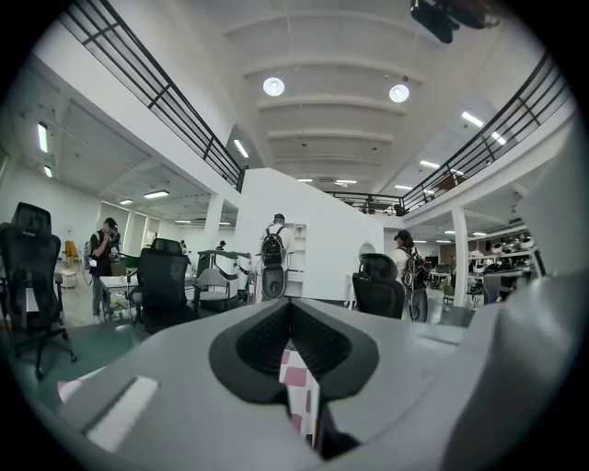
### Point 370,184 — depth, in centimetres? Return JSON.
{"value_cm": 713.4}

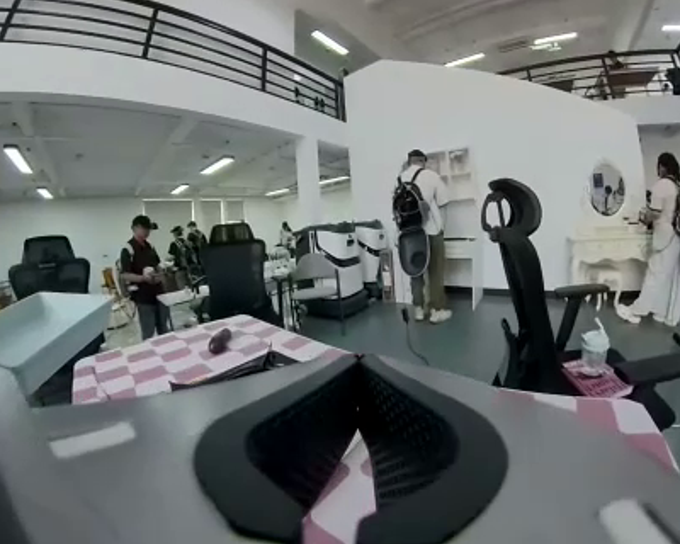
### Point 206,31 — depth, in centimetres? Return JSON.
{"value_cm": 215.0}

